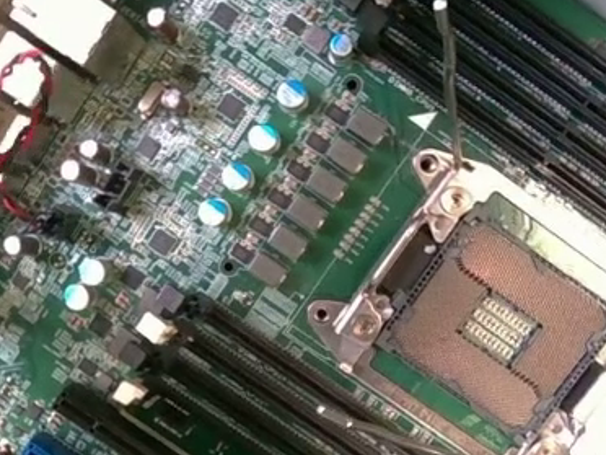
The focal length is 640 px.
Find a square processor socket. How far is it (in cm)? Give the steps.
Position in the image: (492, 323)
Edge pixels: (422, 274), (575, 382)
Apparent size = √((575 - 422)² + (382 - 274)²) = 187 px
True size ≈ 5.9 cm
Depth = focal length × true size / apparent size = 640 × 5.9 / 187 = 20.2 cm
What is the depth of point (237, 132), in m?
0.196
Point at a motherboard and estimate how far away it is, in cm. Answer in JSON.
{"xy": [276, 325], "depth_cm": 20.4}
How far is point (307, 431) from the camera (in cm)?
20.6
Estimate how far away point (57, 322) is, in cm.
20.6
